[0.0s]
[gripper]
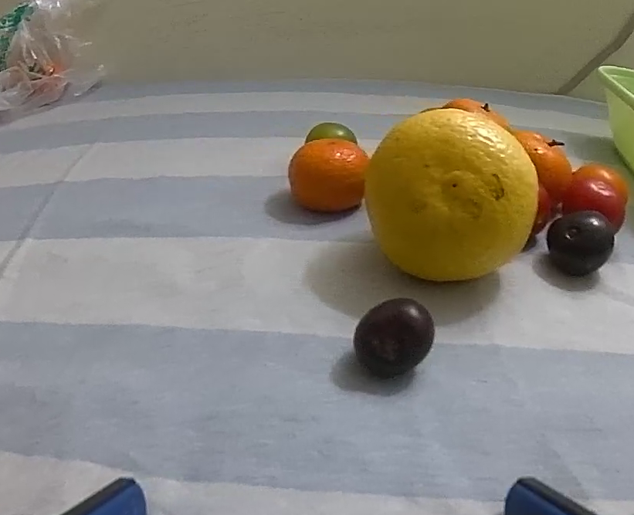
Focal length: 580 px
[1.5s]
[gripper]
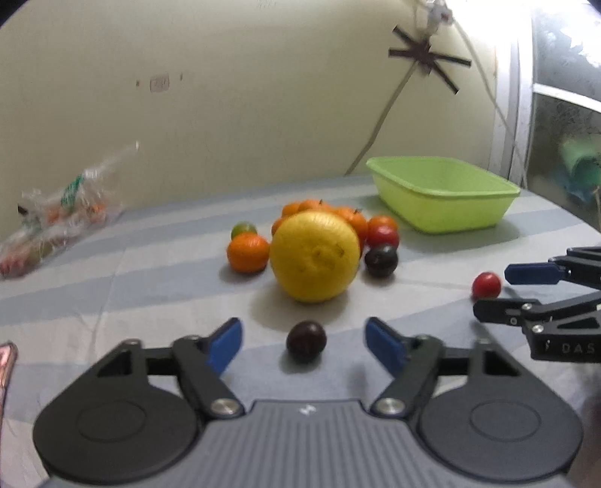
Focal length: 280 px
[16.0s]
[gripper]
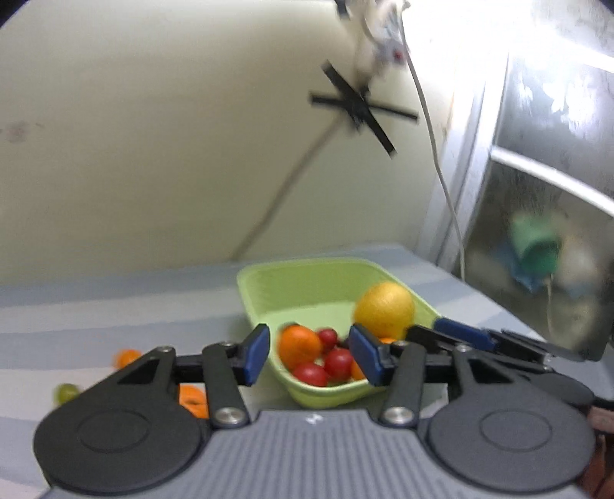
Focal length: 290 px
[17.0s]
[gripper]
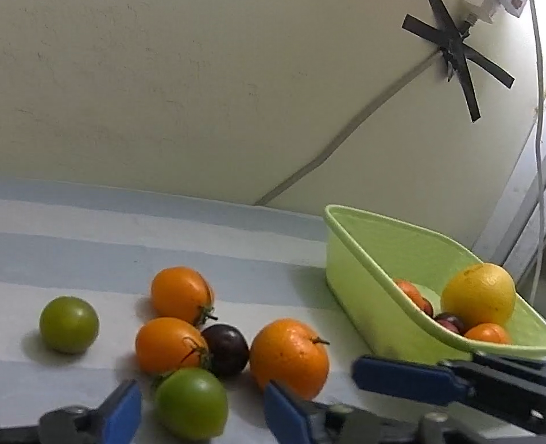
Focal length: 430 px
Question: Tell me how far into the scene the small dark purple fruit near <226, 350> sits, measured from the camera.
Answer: The small dark purple fruit near <226, 350> has a depth from the camera of 18.8 cm.

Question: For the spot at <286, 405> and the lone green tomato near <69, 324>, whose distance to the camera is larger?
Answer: Checking the spot at <286, 405> against the lone green tomato near <69, 324>, the farther from the camera turns out to be the lone green tomato near <69, 324>.

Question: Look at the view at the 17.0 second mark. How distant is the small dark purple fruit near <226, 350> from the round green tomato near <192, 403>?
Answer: distance from the round green tomato near <192, 403> to the small dark purple fruit near <226, 350> is roughly 4.4 cm

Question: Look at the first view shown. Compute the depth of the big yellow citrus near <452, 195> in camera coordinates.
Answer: The camera is separated from the big yellow citrus near <452, 195> by 19.3 cm.

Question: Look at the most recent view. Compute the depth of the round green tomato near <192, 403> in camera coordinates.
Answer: The camera depth at the round green tomato near <192, 403> is 14.5 cm.

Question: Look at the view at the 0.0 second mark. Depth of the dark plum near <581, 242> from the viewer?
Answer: Along the camera's viewing axis, the dark plum near <581, 242> is 21.6 cm out.

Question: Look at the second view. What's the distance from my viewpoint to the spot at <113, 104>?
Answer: The z-distance from the camera to the spot at <113, 104> is 33.1 cm.

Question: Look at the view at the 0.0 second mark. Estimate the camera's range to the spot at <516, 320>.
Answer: The camera depth at the spot at <516, 320> is 20.2 cm.

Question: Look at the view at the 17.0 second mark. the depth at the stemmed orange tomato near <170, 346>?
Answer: The depth of the stemmed orange tomato near <170, 346> is 16.8 cm.

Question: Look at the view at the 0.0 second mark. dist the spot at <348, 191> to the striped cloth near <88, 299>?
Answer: A string stretched from the spot at <348, 191> to the striped cloth near <88, 299> would measure 12.1 cm.

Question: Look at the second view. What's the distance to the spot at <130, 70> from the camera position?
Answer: Along the camera's viewing axis, the spot at <130, 70> is 31.1 cm out.

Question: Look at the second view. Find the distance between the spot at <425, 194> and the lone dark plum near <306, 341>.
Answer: Straight-line distance, the spot at <425, 194> to the lone dark plum near <306, 341>: 18.3 cm.

